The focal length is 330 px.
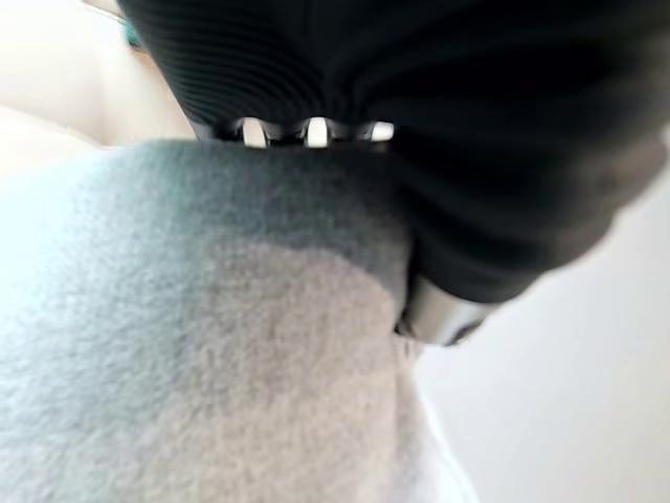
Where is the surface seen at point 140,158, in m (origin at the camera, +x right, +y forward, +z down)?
(-0.056, 0.092, -0.031)

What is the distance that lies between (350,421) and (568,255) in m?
0.061

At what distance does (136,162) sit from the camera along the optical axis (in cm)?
9.1

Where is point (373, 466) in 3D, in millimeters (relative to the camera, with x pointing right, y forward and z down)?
(8, 86, 51)

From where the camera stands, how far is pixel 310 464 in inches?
3.04

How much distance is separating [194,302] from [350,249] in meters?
0.041

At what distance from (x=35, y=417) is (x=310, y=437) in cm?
5.8

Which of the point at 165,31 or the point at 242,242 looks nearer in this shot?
the point at 165,31

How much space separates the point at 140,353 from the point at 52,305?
0.083ft

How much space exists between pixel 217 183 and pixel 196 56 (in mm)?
30

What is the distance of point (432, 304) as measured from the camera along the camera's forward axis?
88 mm

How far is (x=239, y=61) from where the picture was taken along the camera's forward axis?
67 millimetres

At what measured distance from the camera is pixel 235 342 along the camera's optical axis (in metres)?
0.078

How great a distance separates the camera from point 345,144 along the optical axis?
0.307ft

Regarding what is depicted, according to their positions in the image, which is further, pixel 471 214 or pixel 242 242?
pixel 242 242

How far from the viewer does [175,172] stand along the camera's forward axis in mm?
90

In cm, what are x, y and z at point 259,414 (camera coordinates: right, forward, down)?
(-1.9, 7.5, 3.3)

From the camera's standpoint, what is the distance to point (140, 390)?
0.072 meters

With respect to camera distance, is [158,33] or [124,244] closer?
[158,33]

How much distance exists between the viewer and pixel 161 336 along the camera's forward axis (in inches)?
3.03
